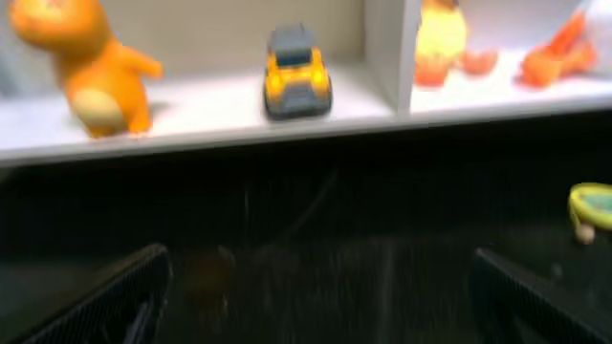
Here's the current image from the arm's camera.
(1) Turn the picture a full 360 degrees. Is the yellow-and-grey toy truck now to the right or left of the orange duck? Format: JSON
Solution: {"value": "right"}
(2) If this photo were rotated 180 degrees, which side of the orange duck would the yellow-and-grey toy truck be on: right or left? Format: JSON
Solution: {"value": "left"}
